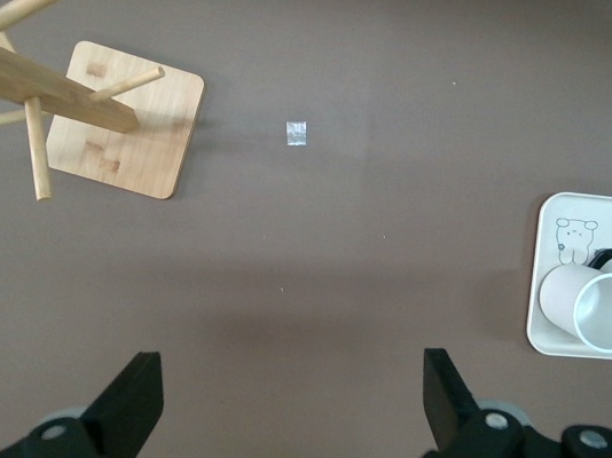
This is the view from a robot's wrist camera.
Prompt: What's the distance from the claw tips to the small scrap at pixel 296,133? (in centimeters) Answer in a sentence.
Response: The gap between the jaw tips and the small scrap at pixel 296,133 is about 42.4 centimetres.

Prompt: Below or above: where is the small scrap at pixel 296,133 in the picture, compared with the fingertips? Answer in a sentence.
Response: The small scrap at pixel 296,133 appears above the fingertips in the picture.

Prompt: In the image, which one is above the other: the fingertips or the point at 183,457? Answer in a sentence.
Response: The fingertips appear above the point at 183,457 in the image.

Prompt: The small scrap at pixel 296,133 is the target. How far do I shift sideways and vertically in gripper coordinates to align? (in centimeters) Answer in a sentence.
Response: In the gripper frame, pointing the fingers straight at the small scrap at pixel 296,133 calls for a shift of 2.5 centimetres to the left and 10.2 centimetres up.

